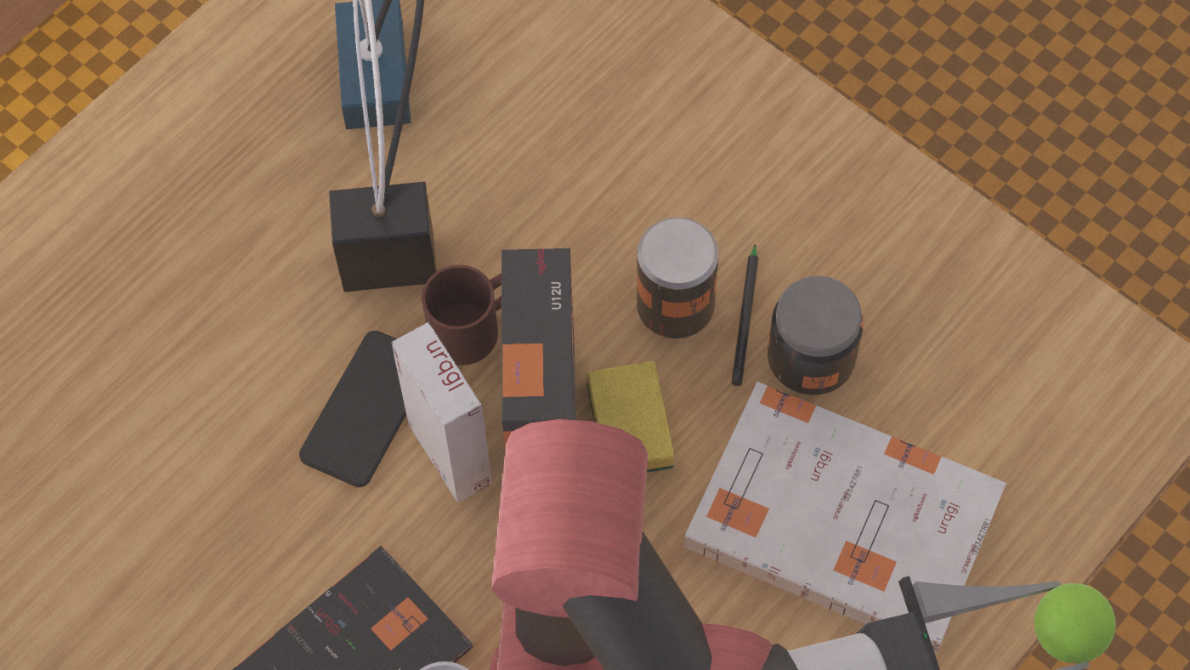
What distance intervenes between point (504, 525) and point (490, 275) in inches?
24.08

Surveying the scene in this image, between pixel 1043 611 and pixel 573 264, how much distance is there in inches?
25.35

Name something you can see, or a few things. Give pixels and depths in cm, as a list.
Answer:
- sponge [633, 408]: 205.5 cm

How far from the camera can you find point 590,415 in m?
2.080

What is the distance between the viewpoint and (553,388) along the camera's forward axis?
186.9cm

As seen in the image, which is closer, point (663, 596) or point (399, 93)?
point (663, 596)

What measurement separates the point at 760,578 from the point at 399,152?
56.0cm

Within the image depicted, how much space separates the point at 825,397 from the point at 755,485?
125 millimetres

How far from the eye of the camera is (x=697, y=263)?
2.025 m

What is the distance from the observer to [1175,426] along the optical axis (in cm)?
206.9

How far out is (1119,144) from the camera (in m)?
3.246

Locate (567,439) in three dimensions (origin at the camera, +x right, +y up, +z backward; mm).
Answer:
(-19, -73, -1566)

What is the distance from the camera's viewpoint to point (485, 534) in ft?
6.660

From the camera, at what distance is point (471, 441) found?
1945 mm

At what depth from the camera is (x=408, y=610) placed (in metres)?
1.989

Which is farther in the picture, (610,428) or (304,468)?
(304,468)

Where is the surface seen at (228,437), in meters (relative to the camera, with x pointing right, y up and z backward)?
(-0.339, -0.095, -2.075)

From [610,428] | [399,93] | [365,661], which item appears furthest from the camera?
[399,93]
